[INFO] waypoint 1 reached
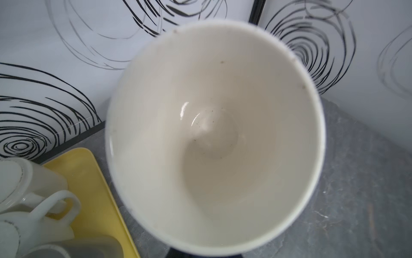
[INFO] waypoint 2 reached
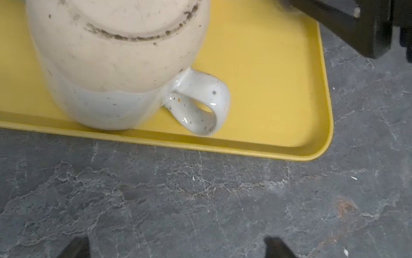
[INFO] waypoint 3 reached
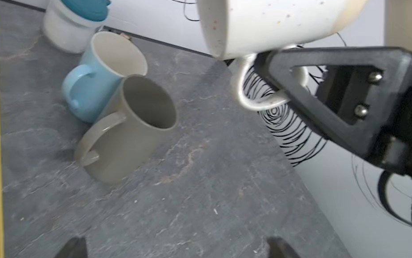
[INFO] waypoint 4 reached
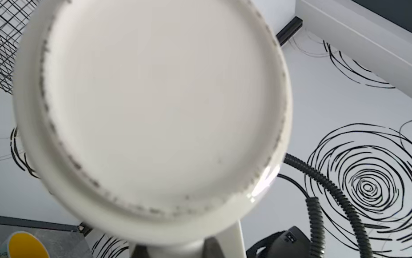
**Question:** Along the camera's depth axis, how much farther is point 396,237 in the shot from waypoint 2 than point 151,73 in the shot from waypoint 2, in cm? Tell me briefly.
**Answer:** Estimated 14 cm.

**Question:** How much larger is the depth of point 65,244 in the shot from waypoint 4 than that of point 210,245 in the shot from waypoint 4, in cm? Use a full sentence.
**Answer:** Point 65,244 in the shot from waypoint 4 is 70 cm farther back.

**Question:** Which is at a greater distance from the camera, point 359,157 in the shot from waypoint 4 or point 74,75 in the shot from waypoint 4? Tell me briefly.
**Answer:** Point 359,157 in the shot from waypoint 4 sits farther back.

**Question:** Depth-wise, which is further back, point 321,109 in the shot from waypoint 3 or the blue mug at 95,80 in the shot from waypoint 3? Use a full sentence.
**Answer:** The blue mug at 95,80 in the shot from waypoint 3 is further away.

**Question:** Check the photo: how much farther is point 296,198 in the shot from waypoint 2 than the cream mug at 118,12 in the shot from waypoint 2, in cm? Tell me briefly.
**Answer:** It's 12 cm deeper.

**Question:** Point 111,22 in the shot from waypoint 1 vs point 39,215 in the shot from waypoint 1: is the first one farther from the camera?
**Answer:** Yes.

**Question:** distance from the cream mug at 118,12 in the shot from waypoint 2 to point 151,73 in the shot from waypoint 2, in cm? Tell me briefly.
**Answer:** Close to 3 cm.

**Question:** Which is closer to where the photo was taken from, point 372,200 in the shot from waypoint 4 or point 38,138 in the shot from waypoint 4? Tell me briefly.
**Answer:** point 38,138 in the shot from waypoint 4

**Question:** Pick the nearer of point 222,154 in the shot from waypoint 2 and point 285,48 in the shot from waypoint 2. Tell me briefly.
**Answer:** Point 222,154 in the shot from waypoint 2 is closer.

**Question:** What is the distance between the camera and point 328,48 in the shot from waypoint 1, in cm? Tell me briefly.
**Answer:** Estimated at 46 cm.

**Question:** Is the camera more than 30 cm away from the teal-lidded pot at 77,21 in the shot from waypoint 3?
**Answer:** Yes.

